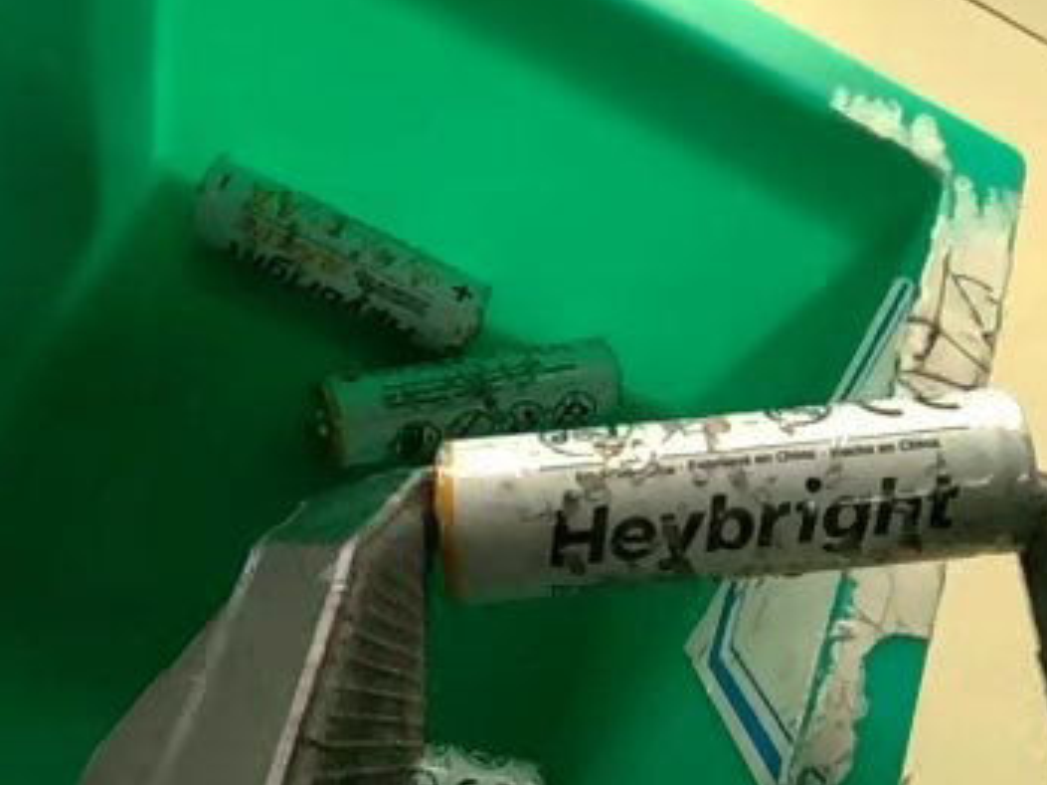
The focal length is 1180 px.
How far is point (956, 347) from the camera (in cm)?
13.9
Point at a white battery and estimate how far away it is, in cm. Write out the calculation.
Position in the image: (735, 499)
Edge pixels: (440, 526), (1034, 466)
Apparent size = √((1034 - 440)² + (526 - 466)²) = 597 px
Actual size ≈ 4.9 cm
Depth = focal length × actual size / apparent size = 1180 × 4.9 / 597 = 9.7 cm
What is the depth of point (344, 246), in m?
0.181
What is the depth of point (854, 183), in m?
0.153
